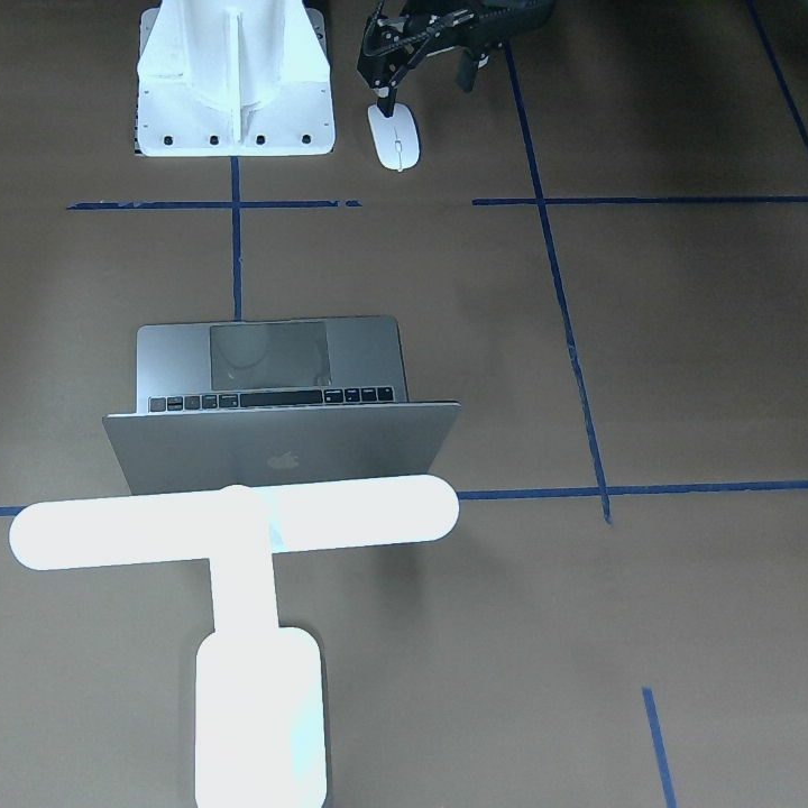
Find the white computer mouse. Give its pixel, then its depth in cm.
(396, 141), 101.5 cm
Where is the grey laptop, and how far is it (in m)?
(235, 401), 0.871 m
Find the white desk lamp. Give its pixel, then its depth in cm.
(260, 722), 42.7 cm
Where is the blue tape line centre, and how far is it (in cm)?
(237, 253), 96.5 cm
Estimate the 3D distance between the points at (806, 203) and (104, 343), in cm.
94.2
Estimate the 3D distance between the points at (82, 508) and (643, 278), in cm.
79.2
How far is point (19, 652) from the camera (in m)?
0.766
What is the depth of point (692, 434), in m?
0.890
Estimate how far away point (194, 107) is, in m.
1.042
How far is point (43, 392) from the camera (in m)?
0.884
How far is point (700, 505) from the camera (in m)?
0.855
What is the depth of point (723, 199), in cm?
103.7
